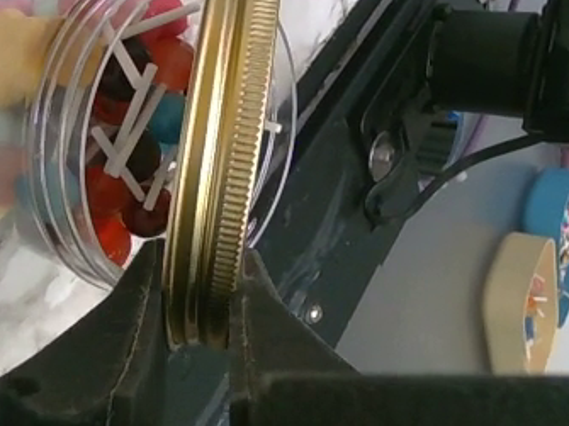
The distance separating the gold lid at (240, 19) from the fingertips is 6 cm.
